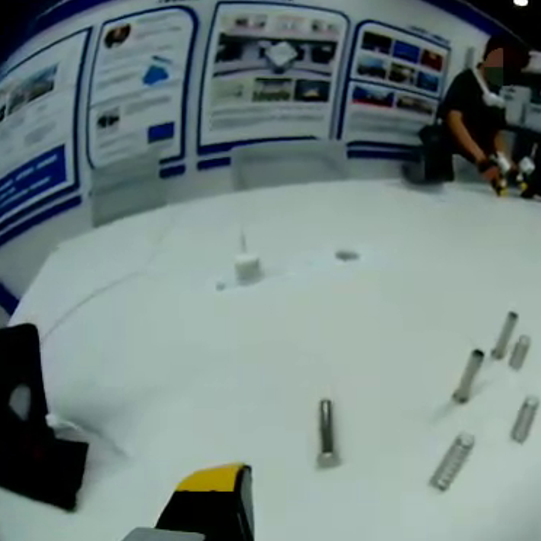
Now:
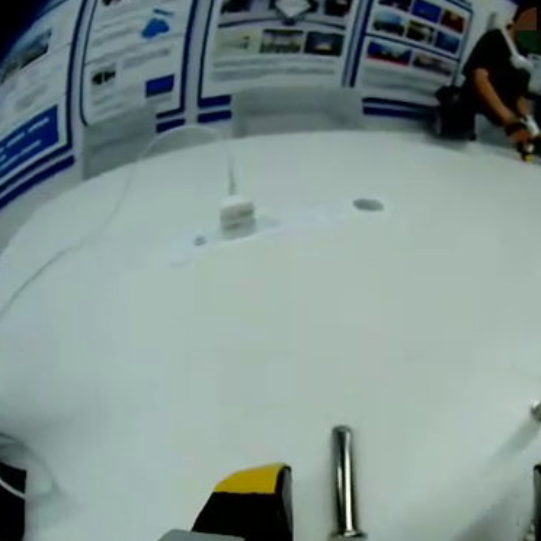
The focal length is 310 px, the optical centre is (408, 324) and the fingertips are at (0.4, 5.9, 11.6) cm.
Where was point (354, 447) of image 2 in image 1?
[333, 412]
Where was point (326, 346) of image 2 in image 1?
[317, 357]
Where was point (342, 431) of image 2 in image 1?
[327, 402]
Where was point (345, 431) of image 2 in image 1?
[329, 403]
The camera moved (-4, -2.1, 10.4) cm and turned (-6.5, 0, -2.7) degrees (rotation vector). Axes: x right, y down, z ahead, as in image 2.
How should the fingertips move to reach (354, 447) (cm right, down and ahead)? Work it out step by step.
In image 1: (333, 412)
Lens distortion: small
With the camera's turn undone = (333, 412) rotated by (6.5, 0, 2.7) degrees = (332, 372)
Disparity in y = 372 - 447 = -75 px
Pixels from centre = 372 - 324 = 48 px
Depth = (focal length * move down - pixels from centre * move ahead) / disparity = (310 * (-2.1) - 48 * 10.4) / (-75) = (-651 - 499.2) / (-75) = -1150.2 / (-75) = 15.3 cm
Right of the camera ≈ -2.8 cm
Down from the camera ≈ 6.5 cm
From the fingertips = (right, down, depth) - fingertips = (-2.8, 6.5, 15.3) - (0.4, 5.9, 11.6) = (-3.2, 0.6, 3.7) cm
Would the fingertips close on that exact spot? no
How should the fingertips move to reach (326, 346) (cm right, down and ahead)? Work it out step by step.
In image 1: (317, 357)
Lens distortion: small
With the camera's turn undone = (317, 357) rotated by (6.5, 0, 2.7) degrees = (317, 317)
Disparity in y = 317 - 346 = -29 px
Pixels from centre = 317 - 324 = -7 px
Depth = (focal length * move down - pixels from centre * move ahead) / disparity = (310 * (-2.1) - (-7) * 10.4) / (-29) = (-651 - (-72.8)) / (-29) = -578.2 / (-29) = 19.9 cm
Right of the camera ≈ -5.4 cm
Down from the camera ≈ 1.5 cm
From the fingertips = (right, down, depth) - fingertips = (-5.4, 1.5, 19.9) - (0.4, 5.9, 11.6) = (-5.8, -4.4, 8.3) cm
Would the fingertips close on that exact spot? no
